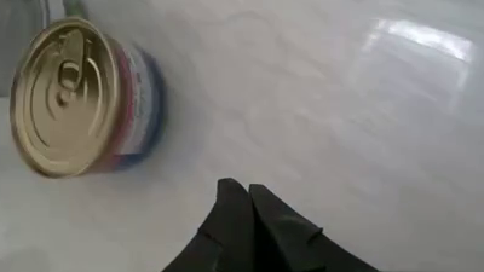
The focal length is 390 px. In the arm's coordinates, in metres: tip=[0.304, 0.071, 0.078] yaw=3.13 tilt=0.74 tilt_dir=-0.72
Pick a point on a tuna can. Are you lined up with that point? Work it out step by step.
Tuna can: at (87, 92)
Spot straight below the gripper: (334, 188)
Gap right in the image ≈ -0.113 m
Gap up in the image ≈ 0.048 m
Image right, in the arm's axes = (cos(yaw), sin(yaw)) = (cos(3.13), sin(3.13)) = (-1.000, 0.012)
Image up, in the arm's axes = (-sin(yaw), cos(yaw)) = (-0.012, -1.000)
Move = gap right × image right + gap up × image up = -0.113 × (-1.000, 0.012) + 0.048 × (-0.012, -1.000) = (0.112, -0.049) m
New position = tip + move = (0.304, 0.071) + (0.112, -0.049) = (0.416, 0.022) m
Length of the move = √(0.112² + (-0.049)²) = 0.122 m
Lined up (within 0.02 m)? 0.122 ≥ 0.02, so no
